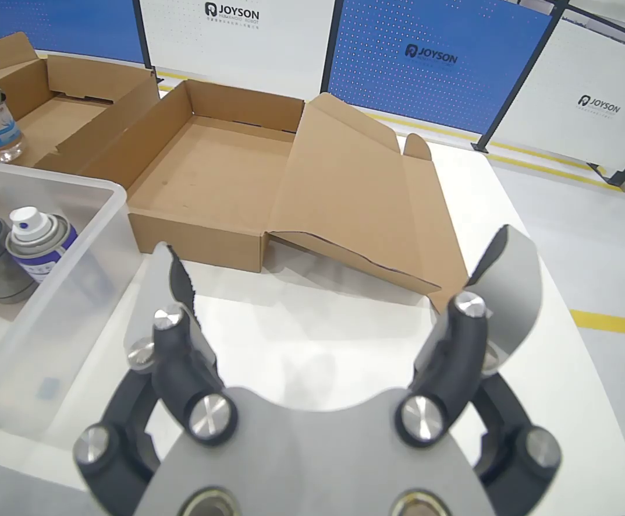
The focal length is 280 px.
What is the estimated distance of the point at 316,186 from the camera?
339 mm

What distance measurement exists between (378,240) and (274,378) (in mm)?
189

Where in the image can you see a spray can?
(37, 243)

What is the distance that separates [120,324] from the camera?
0.884 ft

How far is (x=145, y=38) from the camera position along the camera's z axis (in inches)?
79.60

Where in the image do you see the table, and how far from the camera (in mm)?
[310, 336], 288 mm

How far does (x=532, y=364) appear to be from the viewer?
0.982 ft

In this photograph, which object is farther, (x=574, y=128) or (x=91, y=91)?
(x=574, y=128)

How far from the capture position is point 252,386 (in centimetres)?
25.6

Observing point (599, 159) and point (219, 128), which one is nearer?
point (219, 128)

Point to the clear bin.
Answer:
[54, 260]

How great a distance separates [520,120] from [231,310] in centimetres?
276.2

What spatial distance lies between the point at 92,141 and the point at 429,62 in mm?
2306

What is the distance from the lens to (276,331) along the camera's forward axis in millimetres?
287

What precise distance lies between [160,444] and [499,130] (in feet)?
9.293

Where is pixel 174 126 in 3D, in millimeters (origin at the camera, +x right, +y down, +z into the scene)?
(-230, -219, 449)

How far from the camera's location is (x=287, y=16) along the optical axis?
5.892 feet

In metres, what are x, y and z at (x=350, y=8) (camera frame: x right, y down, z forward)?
(0.258, -1.711, 1.709)

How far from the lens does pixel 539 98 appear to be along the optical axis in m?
1.899

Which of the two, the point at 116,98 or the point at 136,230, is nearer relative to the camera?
the point at 136,230
